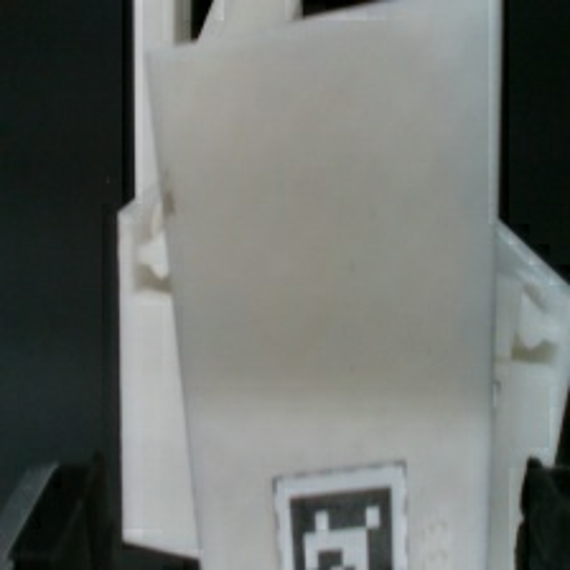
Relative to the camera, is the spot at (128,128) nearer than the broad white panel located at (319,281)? No.
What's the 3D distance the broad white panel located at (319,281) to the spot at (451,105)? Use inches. They're about 1.0 inches apart.
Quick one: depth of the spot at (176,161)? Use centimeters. It's about 6.8 centimeters away.
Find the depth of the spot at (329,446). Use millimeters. Looks like 76 millimeters.
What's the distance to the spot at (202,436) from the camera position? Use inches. The camera is 3.0 inches from the spot at (202,436).
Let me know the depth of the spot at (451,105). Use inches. Somewhere near 2.5 inches.
